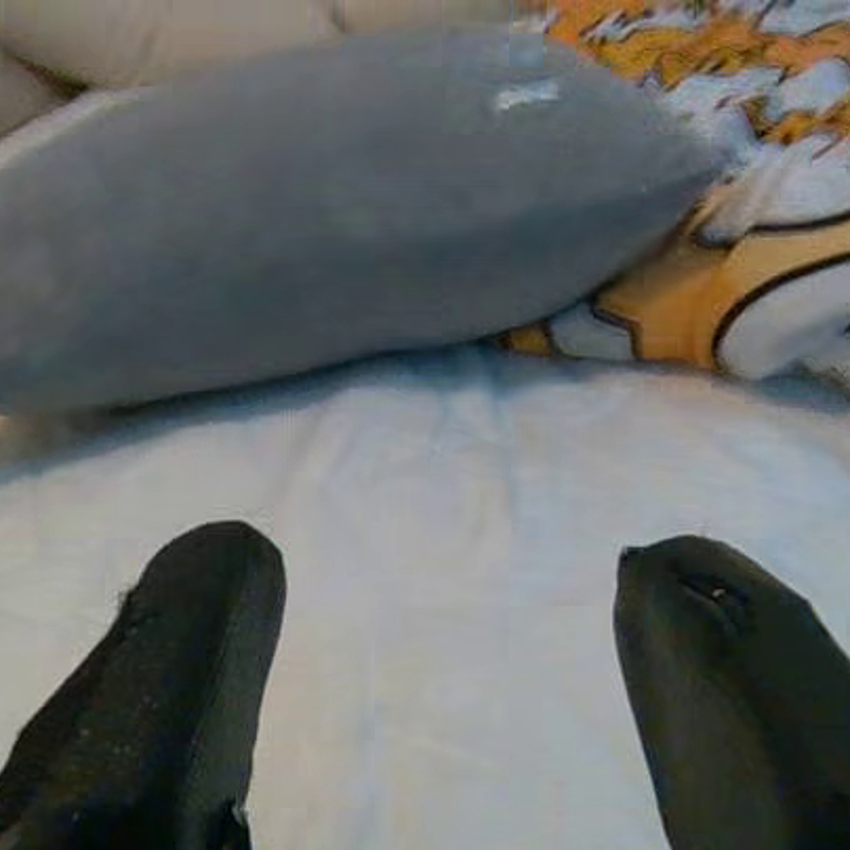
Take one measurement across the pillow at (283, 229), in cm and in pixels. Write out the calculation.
Actual size: about 15.3 cm
Endpoints: (251, 64), (311, 367)
Size in pixels = sqrt((311 - 251)^2 + (367 - 64)^2) = 309 px
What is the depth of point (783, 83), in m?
0.632
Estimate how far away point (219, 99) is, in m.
0.410
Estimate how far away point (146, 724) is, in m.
0.064
